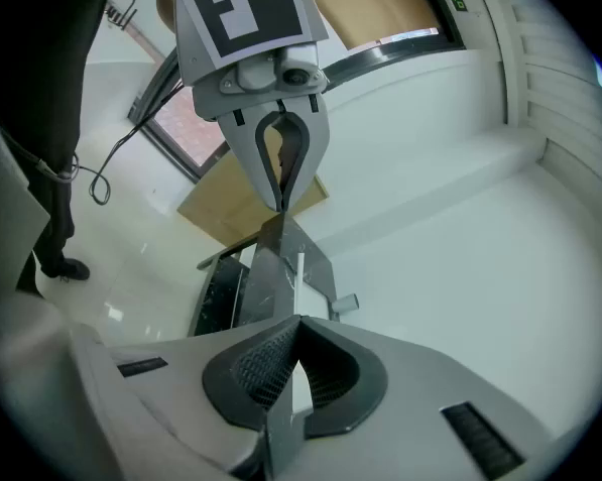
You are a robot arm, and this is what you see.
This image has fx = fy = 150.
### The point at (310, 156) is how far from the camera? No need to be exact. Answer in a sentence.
Its depth is about 14 centimeters.

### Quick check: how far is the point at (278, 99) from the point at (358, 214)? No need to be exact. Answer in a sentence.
It's about 98 centimeters.

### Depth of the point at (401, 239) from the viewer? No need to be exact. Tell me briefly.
Roughly 92 centimeters.

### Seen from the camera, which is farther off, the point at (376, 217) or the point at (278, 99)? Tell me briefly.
Looks like the point at (376, 217).

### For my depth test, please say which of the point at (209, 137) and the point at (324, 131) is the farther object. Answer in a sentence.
The point at (209, 137) is further.

